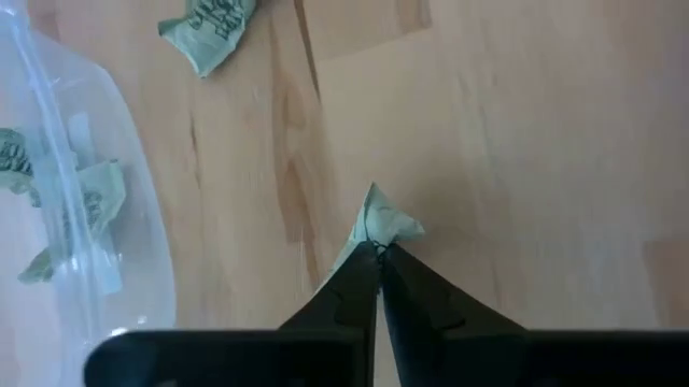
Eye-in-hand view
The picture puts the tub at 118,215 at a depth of 14.6 cm.
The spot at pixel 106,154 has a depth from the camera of 15.2 cm.
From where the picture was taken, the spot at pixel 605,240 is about 10.2 cm away.
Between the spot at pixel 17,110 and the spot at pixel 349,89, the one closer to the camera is the spot at pixel 349,89.
